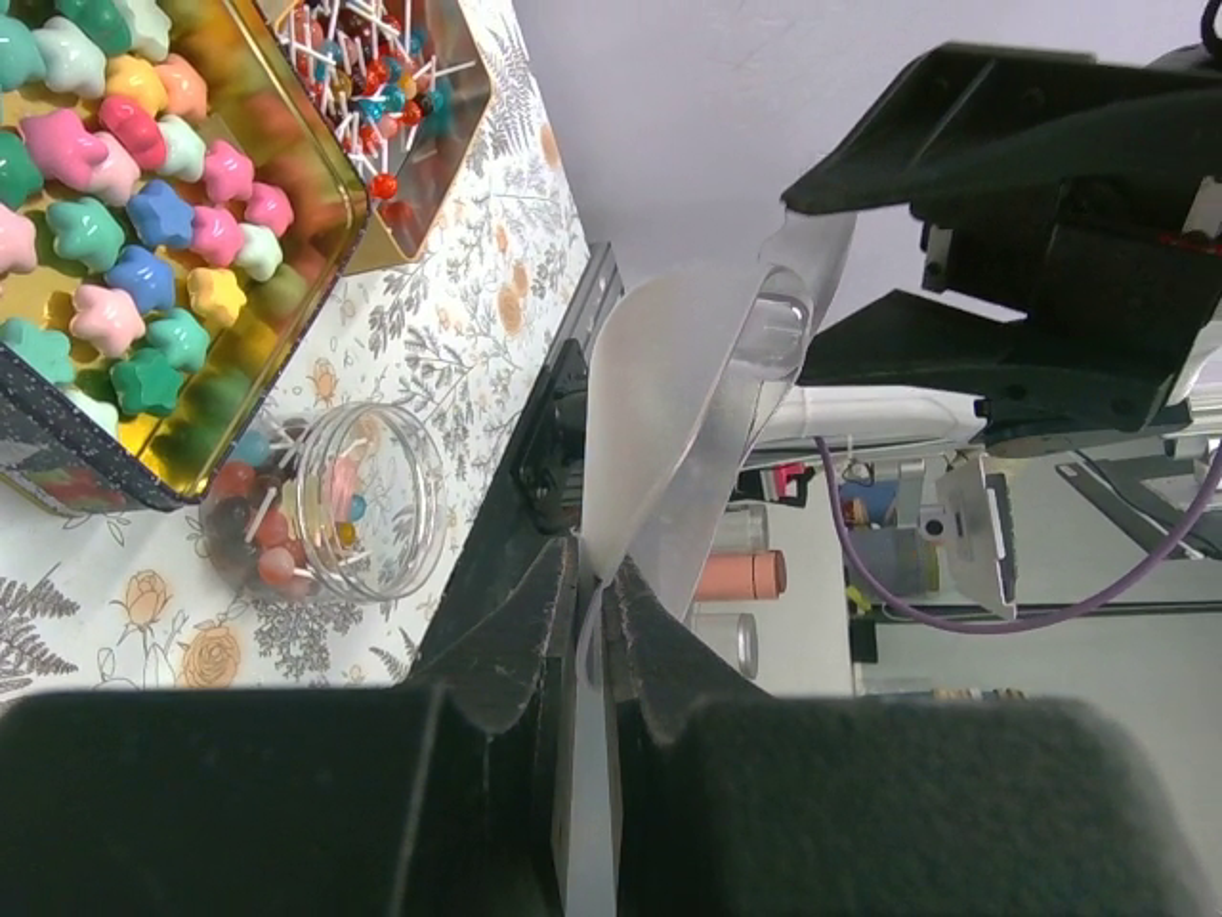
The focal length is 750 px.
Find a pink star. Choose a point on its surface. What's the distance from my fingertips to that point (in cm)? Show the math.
Where the fingertips would meet: at (589, 556), depth ~ 14.9 cm
Pink star: at (107, 319), depth ~ 24.3 cm
Ahead = object depth - fingertip depth = 24.3 - 14.9 = 9.4 cm
Right of the fingertips ~ -15.9 cm
Down from the fingertips ~ -6.6 cm
Total distance = sqrt(ahead**2 + right**2 + down**2) = sqrt(9.4**2 + (-15.9)**2 + (-6.6)**2) = 19.6 cm
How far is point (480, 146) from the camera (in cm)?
56.4
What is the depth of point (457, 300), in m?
0.507
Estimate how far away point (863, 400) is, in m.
0.553
